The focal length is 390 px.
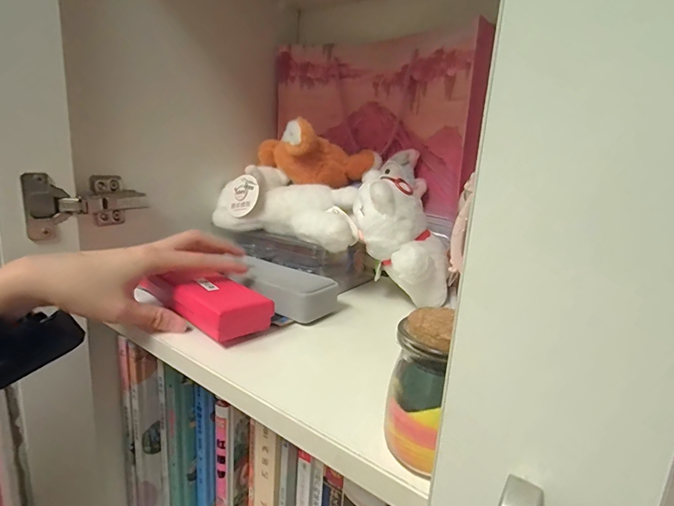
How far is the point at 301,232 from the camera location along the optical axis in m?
0.427

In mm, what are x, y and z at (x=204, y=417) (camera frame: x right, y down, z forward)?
(-158, 195, 469)

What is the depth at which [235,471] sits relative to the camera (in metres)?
0.499

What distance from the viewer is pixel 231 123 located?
661 millimetres

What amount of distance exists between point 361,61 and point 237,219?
26.2cm

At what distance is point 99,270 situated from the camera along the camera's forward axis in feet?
1.009

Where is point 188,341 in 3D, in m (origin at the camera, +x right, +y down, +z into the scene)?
(-0.127, 0.075, 0.336)

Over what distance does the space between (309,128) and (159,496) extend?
1.599ft

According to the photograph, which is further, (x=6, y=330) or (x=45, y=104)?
(x=45, y=104)

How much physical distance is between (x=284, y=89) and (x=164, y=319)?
0.376 meters

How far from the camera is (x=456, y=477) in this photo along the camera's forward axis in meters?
0.155

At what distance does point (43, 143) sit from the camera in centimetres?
57.1

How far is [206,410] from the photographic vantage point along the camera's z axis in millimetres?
467

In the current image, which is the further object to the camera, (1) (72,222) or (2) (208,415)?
(2) (208,415)

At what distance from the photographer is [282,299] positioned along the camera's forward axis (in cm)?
37.0

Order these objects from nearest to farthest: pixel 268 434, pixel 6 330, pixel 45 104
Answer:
pixel 6 330 → pixel 268 434 → pixel 45 104

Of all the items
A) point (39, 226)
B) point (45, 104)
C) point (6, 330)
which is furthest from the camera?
point (45, 104)

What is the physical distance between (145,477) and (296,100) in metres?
0.527

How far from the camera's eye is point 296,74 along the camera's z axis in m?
0.553

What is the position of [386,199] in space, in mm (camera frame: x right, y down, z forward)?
(47, -50, 372)

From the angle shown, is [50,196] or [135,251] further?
[50,196]

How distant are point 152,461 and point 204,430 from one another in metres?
0.081
